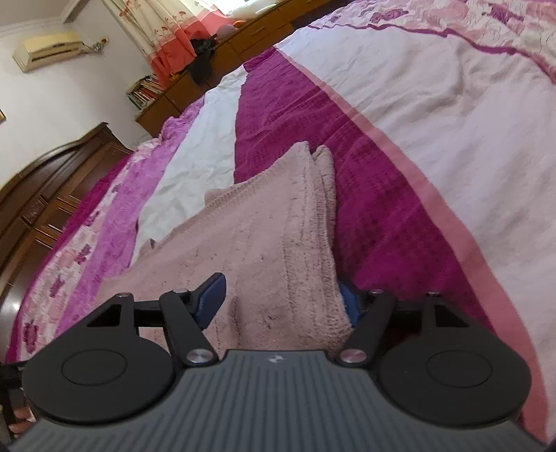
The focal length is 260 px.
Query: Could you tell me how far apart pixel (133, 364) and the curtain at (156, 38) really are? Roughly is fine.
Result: 108 in
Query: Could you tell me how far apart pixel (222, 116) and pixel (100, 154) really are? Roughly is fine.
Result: 57 in
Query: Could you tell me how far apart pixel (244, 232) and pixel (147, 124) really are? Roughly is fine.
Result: 103 in
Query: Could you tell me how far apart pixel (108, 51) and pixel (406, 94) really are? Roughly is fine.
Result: 124 in
